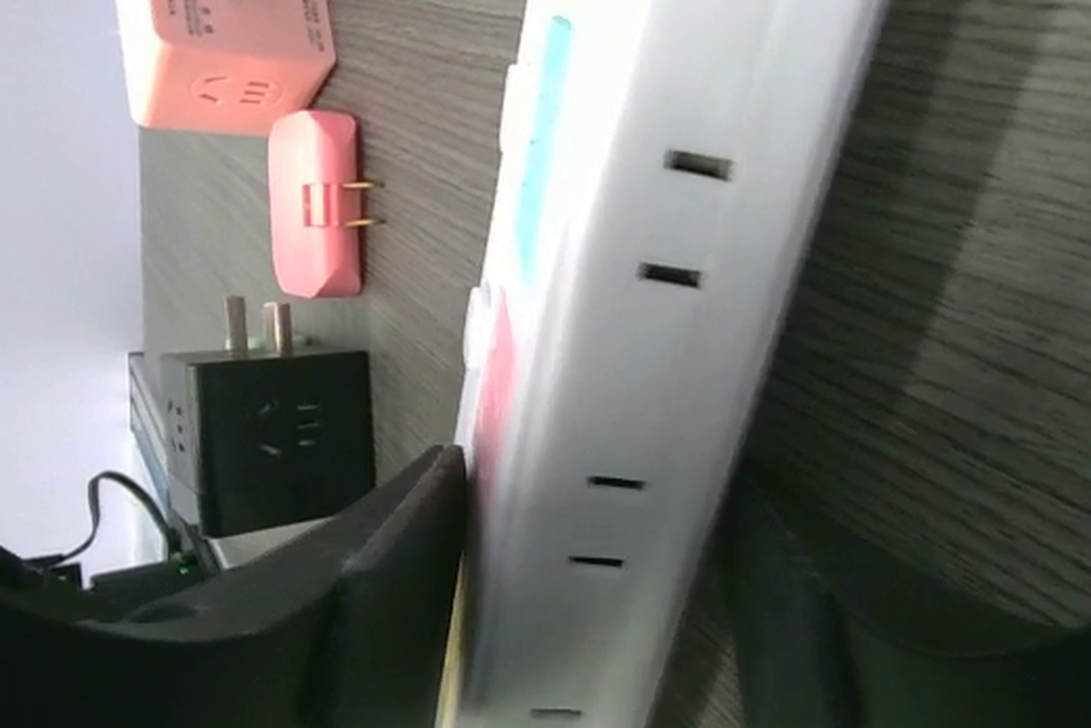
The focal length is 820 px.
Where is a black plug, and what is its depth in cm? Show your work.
Pixel: (271, 450)
Opposite edges: (166, 421), (369, 408)
Span in pixels = sqrt((369 - 166)**2 + (421 - 408)**2) = 203 px
Actual span ~ 6.8 cm
Distance = focal length * actual span / span in pixels = 820 * 6.8 / 203 = 27.5 cm
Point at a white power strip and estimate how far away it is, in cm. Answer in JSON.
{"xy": [703, 9], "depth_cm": 9.0}
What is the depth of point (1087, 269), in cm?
10.3
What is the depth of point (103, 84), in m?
0.636
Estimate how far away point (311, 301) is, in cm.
33.6
